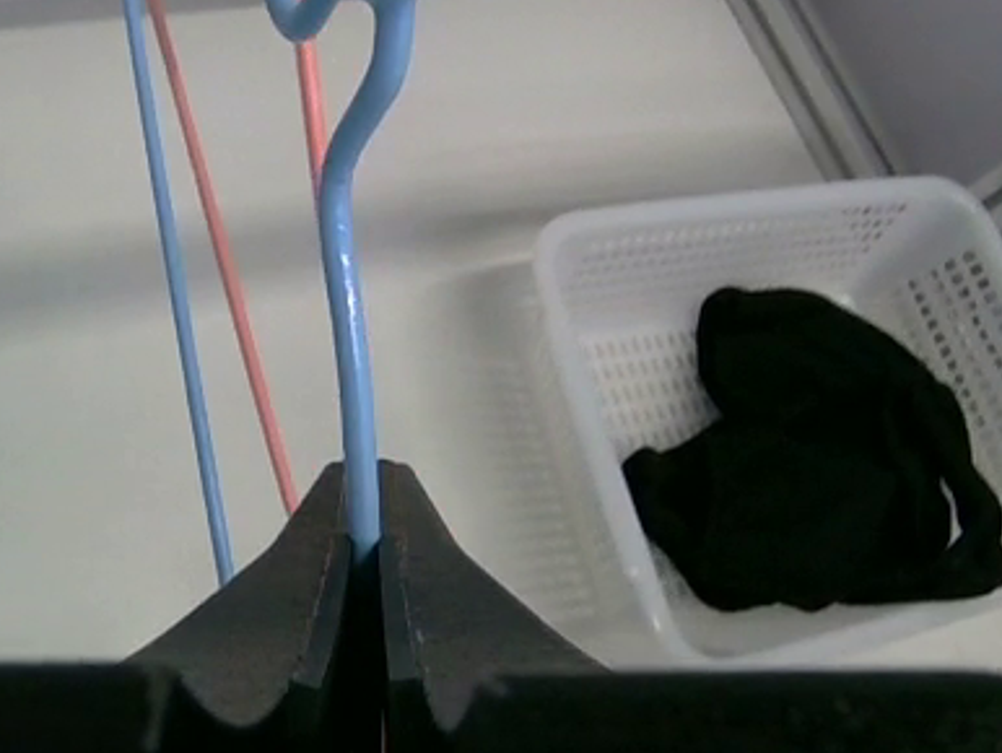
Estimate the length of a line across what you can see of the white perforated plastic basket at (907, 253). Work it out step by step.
Real size ≈ 27.8 cm
Opposite edges: (802, 188), (873, 645)
Size in pixels = √((873 - 802)² + (645 - 188)²) = 462 px
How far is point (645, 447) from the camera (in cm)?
62.3
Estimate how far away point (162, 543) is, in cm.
54.5
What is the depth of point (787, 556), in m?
0.557
